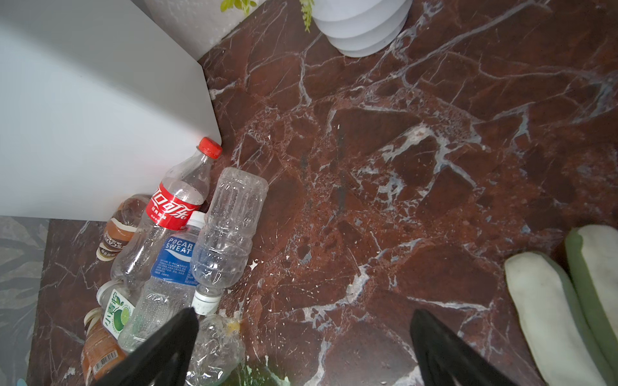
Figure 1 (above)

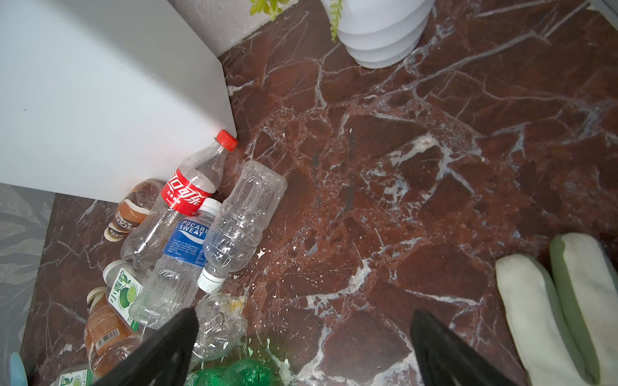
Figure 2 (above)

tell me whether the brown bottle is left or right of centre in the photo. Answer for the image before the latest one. left
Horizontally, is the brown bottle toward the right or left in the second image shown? left
